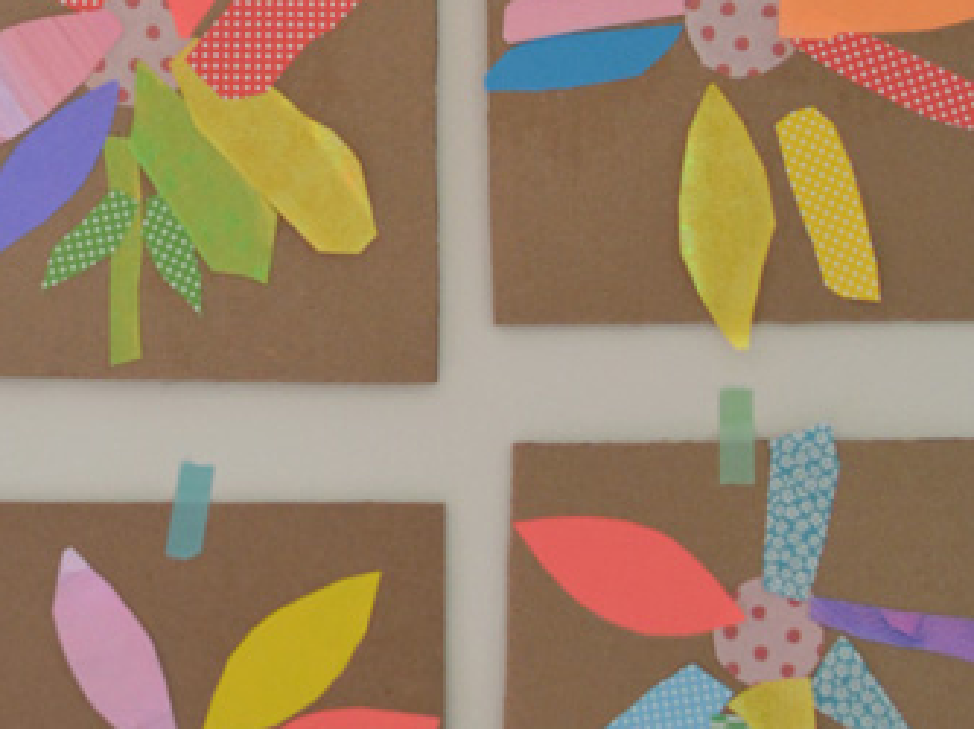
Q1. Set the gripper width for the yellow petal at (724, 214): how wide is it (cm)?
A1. 4.0

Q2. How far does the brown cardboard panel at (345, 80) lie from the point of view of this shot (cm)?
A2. 82.7

